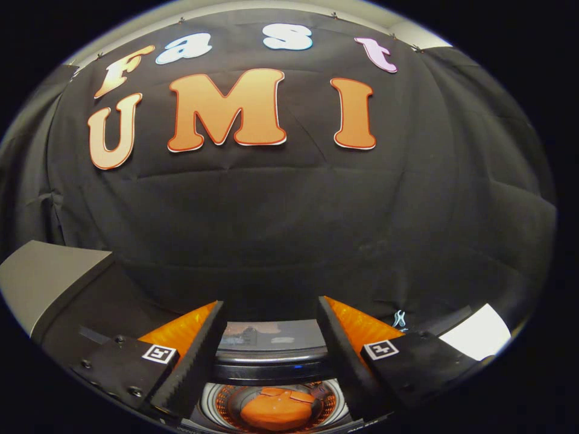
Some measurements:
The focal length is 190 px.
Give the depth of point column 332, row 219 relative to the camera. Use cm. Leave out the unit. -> 67.3
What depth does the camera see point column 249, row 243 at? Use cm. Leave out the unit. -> 65.2
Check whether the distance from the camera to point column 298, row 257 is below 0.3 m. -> Nope.
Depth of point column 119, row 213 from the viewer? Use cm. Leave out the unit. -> 53.6
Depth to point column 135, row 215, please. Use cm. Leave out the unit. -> 55.2
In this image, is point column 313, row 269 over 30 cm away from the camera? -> Yep.
